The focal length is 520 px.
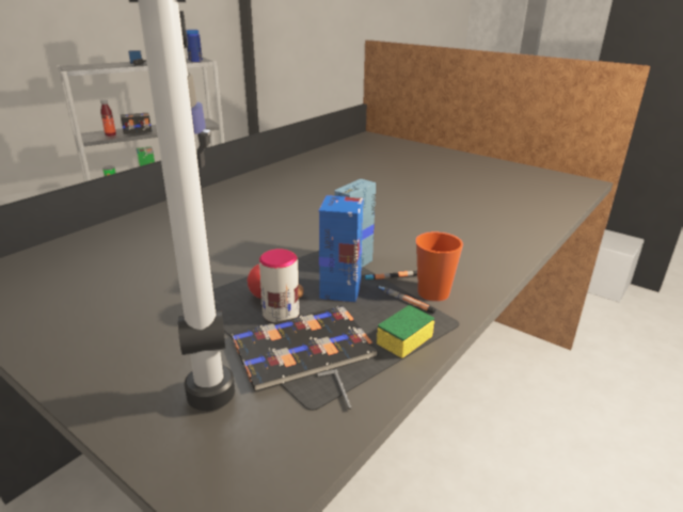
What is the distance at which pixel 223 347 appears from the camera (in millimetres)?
722

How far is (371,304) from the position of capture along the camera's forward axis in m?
1.004

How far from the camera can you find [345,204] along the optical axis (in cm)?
95.5

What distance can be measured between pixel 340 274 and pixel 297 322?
0.418 feet

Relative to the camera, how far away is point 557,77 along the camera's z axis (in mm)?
1612

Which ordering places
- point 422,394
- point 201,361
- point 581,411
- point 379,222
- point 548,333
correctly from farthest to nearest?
point 548,333
point 581,411
point 379,222
point 422,394
point 201,361

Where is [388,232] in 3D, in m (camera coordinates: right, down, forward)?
(0.118, -0.059, 1.296)

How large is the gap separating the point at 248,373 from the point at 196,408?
0.325 ft

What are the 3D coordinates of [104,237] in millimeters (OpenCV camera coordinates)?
(-568, -45, 1252)

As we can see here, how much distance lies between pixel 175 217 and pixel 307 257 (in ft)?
1.774

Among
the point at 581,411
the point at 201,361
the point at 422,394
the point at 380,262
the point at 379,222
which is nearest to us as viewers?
the point at 201,361

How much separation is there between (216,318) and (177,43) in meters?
0.350

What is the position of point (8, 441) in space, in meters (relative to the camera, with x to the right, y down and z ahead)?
(-0.828, 0.460, 1.299)

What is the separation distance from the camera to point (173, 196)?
0.635 m

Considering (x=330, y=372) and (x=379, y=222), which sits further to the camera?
(x=379, y=222)

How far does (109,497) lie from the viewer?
136.9 cm

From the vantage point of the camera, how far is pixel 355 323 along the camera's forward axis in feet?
3.042

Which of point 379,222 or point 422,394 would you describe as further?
point 379,222

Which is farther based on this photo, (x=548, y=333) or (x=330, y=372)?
(x=548, y=333)

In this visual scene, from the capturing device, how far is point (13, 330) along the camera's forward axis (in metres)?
0.925

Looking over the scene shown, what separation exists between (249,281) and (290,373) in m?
0.247

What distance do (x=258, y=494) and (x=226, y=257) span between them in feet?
2.047

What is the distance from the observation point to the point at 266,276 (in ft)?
2.957
